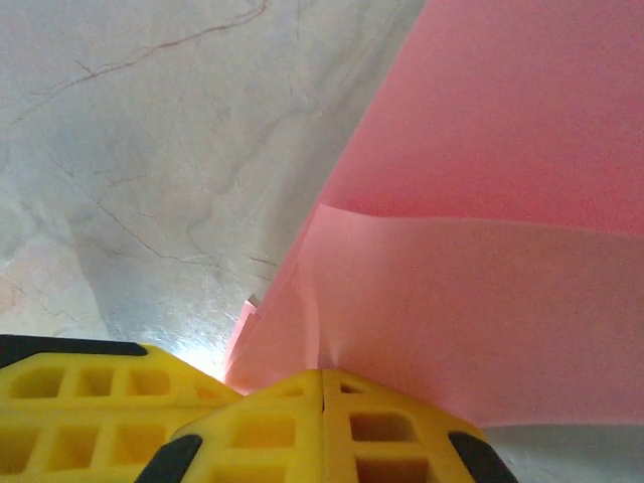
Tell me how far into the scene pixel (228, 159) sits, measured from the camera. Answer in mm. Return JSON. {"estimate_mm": 85}
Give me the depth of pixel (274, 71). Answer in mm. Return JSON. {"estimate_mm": 71}
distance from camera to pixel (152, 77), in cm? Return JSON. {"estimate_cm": 9.0}
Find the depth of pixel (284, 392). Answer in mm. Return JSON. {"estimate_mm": 79}
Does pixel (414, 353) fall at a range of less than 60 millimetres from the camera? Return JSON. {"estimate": false}
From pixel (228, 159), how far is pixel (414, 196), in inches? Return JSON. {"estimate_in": 1.7}
